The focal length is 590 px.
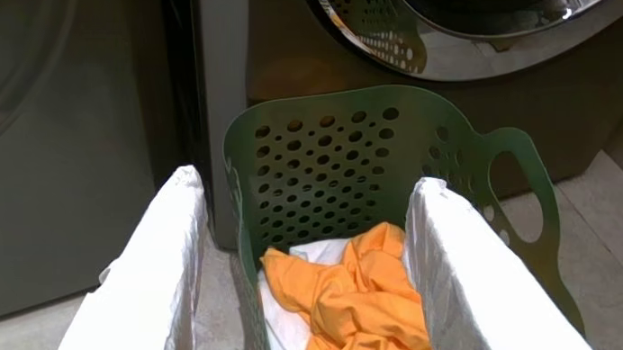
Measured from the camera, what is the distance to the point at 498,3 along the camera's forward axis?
689mm

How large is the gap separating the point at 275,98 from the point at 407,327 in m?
0.290

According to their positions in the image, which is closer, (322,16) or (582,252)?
(322,16)

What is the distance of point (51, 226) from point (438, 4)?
1.656 ft

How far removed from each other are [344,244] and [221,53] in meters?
0.308

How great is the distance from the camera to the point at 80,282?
0.768 m

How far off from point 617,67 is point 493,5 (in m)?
0.257

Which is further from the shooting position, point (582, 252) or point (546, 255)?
point (582, 252)

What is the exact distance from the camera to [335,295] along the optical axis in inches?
25.46

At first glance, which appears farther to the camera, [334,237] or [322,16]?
[334,237]

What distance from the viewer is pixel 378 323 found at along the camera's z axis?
0.626 meters

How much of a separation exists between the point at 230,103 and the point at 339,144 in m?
0.148

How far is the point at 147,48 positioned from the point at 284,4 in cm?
14.4

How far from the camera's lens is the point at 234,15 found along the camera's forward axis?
1.896 ft

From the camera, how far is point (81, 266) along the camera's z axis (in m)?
0.749

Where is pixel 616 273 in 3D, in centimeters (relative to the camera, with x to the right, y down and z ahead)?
(46.0, 15.1, 92.7)

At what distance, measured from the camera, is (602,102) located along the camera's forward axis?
884 mm

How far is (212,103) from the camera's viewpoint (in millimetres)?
661

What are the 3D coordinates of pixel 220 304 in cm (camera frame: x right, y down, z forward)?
(-13.3, 18.5, 81.6)

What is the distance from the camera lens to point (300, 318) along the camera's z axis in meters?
0.684

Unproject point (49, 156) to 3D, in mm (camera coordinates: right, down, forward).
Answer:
(-283, -21, 605)
